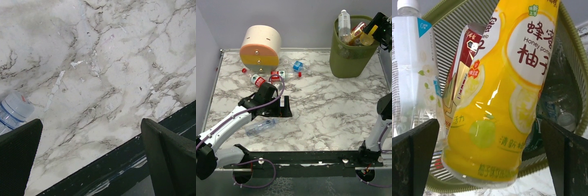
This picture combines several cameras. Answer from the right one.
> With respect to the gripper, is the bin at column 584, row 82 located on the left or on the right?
right
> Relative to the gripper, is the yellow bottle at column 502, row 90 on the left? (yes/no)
no
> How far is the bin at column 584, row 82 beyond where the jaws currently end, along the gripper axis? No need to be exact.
3 cm
